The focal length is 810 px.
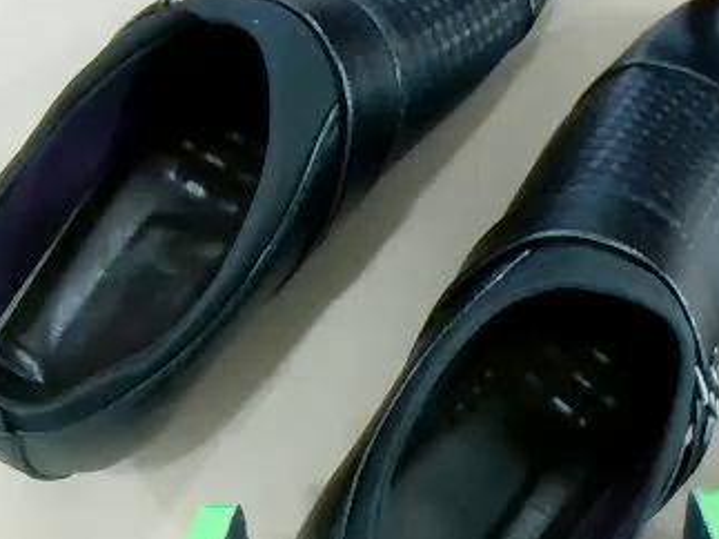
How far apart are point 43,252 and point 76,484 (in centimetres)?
9.1

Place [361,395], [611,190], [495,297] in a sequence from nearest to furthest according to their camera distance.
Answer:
[495,297]
[611,190]
[361,395]

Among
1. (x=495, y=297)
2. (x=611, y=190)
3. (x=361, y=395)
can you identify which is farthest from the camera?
(x=361, y=395)

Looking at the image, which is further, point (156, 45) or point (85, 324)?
point (85, 324)

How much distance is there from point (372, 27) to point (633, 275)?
0.090 m

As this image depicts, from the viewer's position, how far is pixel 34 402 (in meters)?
0.165

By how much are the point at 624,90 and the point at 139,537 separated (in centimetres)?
21.2

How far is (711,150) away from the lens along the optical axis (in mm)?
225

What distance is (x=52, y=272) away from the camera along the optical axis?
0.204 metres

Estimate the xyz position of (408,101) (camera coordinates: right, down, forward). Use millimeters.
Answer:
(13, -45, 214)

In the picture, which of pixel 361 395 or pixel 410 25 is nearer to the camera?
pixel 410 25

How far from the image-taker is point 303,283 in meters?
0.265

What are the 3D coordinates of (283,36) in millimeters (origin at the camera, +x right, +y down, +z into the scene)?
(-18, -52, 178)

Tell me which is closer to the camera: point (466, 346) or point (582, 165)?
point (466, 346)

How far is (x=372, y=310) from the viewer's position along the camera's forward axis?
0.265 meters

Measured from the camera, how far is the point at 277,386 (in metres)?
0.260

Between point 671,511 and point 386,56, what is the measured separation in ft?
0.586

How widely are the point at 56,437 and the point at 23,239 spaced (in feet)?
0.174

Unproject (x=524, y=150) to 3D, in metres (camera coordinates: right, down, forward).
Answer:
(0.057, -0.042, 0.275)

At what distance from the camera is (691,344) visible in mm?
168

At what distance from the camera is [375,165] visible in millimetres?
212

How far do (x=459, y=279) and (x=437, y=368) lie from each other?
3.3cm

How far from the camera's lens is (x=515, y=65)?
28.0 centimetres
